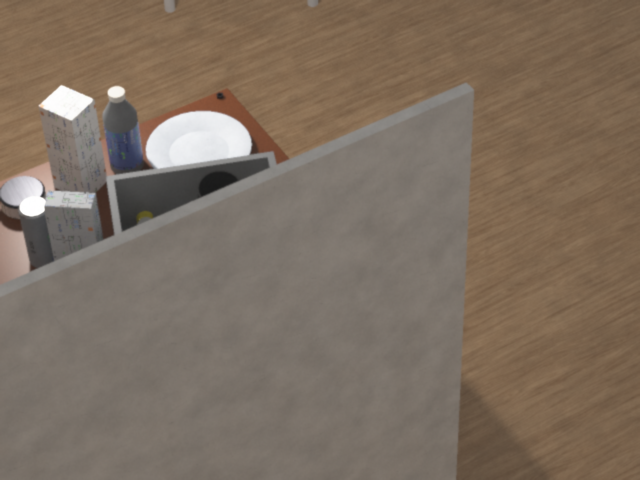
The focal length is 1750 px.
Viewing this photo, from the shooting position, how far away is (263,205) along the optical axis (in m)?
2.445

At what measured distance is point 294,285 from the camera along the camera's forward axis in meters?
2.596

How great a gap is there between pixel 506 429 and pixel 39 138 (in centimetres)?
142.4

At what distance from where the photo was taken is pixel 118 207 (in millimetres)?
3128

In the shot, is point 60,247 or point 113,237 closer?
point 113,237

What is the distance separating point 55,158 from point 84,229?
0.752 feet

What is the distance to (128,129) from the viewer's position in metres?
3.181

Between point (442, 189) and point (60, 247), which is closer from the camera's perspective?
point (442, 189)

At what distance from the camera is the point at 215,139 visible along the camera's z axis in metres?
3.315

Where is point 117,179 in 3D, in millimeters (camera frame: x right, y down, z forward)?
(-357, -107, 3079)

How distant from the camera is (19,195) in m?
3.180

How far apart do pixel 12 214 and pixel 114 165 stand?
0.212 metres

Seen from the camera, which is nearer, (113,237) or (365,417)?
(113,237)

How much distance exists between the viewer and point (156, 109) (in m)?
4.371

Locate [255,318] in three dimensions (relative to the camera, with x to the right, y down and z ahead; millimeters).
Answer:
(-96, 117, 2596)

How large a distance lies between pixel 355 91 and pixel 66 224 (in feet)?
5.031

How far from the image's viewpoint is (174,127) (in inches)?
131.09
